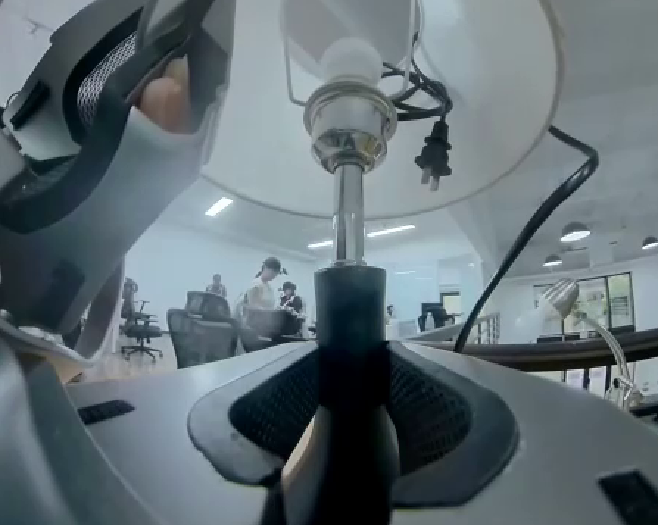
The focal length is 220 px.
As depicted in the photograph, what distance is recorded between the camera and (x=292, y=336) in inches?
45.72

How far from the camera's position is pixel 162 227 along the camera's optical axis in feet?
15.112

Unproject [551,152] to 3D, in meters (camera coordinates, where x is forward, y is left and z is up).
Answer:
(2.212, -3.442, 1.629)

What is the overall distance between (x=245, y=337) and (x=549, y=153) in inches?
180.01

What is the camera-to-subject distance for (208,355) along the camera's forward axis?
1.322 meters

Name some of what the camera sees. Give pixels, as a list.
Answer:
- bulb (352, 63)

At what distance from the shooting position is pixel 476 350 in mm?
601

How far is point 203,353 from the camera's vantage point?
1.317 m

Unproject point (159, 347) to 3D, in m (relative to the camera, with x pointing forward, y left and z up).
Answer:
(3.436, 3.001, -1.569)

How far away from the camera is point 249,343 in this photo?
1286mm

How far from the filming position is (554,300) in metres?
0.249

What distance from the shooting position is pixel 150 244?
14.446 feet
